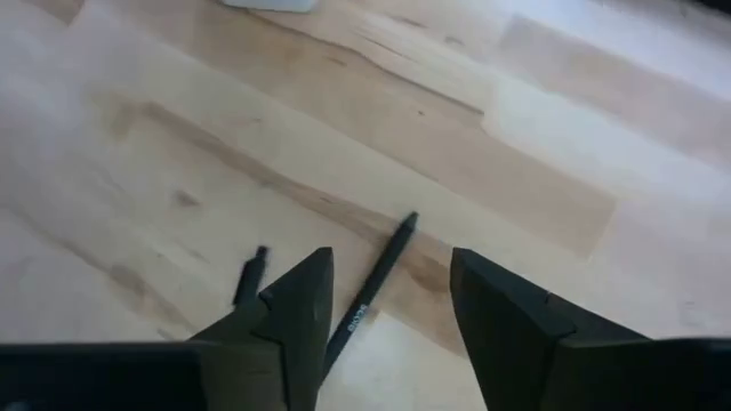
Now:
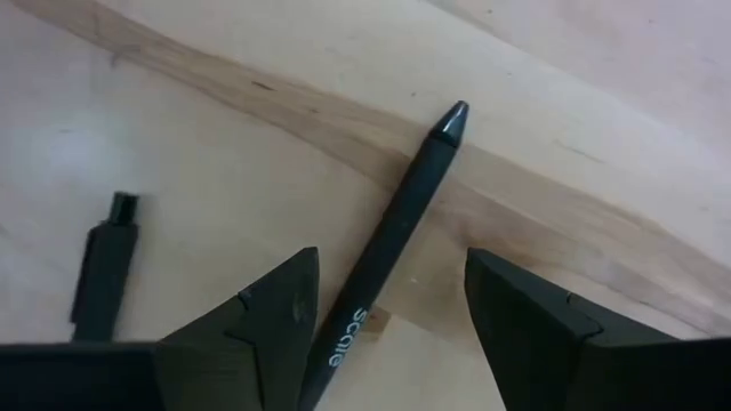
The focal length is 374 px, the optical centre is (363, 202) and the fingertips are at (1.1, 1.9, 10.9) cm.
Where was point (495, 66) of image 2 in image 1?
[431, 194]
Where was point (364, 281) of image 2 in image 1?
[367, 291]
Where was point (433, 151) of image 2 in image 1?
[401, 233]
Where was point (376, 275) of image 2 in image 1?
[372, 289]
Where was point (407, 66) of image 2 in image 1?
[390, 193]
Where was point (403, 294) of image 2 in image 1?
[386, 300]
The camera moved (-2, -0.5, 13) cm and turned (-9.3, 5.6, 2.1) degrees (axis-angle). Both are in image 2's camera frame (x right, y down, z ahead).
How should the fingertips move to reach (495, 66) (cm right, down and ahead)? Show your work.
Same point in image 1: (431, 194)
Lens distortion: small
Corrected for the turn = (431, 194) rotated by (9.3, -5.6, -2.1) degrees = (393, 131)
Disparity in x = 393 - 495 = -102 px
Pixels from centre = 393 - 363 = 30 px
Depth = (focal length × move right - pixels from centre × move ahead) / disparity = (374 × (-2) - 30 × 13) / (-102) = (-748 - 390) / (-102) = -1138 / (-102) = 11.2 cm
Right of the camera = (x - centre x) × depth / focal length = (495 - 363) × 11.2 / 374 = 4.0 cm
Down from the camera = (y - centre y) × depth / focal length = (66 - 202) × 11.2 / 374 = -4.1 cm
Offset = (right, down, depth) - fingertips = (4.0, -4.1, 11.2) - (1.1, 1.9, 10.9) = (2.9, -6.0, 0.3) cm
Between the fingers? no
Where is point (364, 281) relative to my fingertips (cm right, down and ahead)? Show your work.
Same point in image 1: (367, 291)
Lens distortion: small
Corrected for the turn = (367, 291) rotated by (9.3, -5.6, -2.1) degrees = (333, 229)
Disparity in y = 229 - 281 = -52 px
Pixels from centre = 229 - 202 = 27 px
Depth = (focal length × move down - pixels from centre × move ahead) / disparity = (374 × (-0.5) - 27 × 13) / (-52) = (-187 - 351) / (-52) = -538 / (-52) = 10.3 cm
Right of the camera = (x - centre x) × depth / focal length = (364 - 363) × 10.3 / 374 = 0.0 cm
Down from the camera = (y - centre y) × depth / focal length = (281 - 202) × 10.3 / 374 = 2.2 cm
Offset = (right, down, depth) - fingertips = (0.0, 2.2, 10.3) - (1.1, 1.9, 10.9) = (-1.1, 0.3, -0.6) cm
Between the fingers? yes
